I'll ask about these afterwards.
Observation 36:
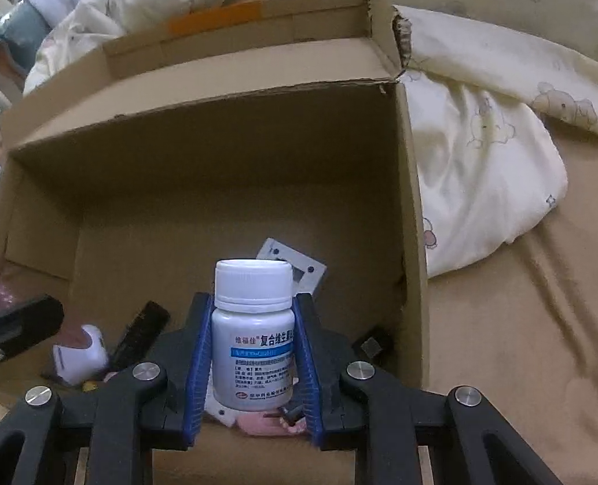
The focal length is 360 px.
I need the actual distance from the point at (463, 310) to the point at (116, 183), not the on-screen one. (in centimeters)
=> roughly 28.3 centimeters
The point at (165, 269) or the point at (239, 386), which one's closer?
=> I'd say the point at (239, 386).
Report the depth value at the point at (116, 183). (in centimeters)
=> Approximately 26.4 centimeters.
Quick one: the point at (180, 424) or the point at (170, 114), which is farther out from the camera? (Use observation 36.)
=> I think the point at (170, 114).
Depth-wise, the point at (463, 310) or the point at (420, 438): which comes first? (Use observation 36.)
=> The point at (420, 438) is nearer.
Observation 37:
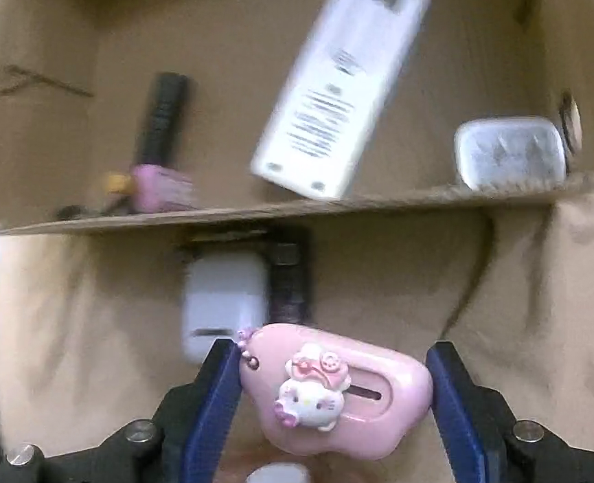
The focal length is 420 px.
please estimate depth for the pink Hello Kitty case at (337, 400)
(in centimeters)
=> Around 10.4 centimeters.
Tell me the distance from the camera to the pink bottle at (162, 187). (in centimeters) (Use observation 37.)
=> It's roughly 20.8 centimeters from the lens.
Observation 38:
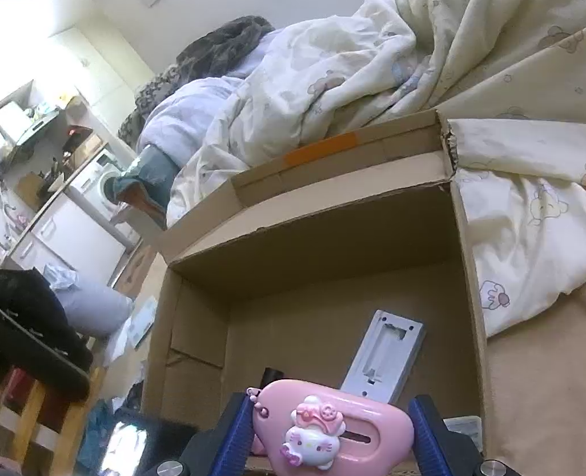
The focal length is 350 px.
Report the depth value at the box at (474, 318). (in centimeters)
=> It's roughly 16.9 centimeters from the lens.
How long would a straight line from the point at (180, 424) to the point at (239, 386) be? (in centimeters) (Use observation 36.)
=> approx 3.9 centimeters
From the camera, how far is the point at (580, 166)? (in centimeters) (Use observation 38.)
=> Around 26.2 centimeters.
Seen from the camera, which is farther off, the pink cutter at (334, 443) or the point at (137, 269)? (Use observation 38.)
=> Farther: the point at (137, 269)
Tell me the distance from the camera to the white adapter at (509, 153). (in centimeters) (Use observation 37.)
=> 14.8 centimeters.
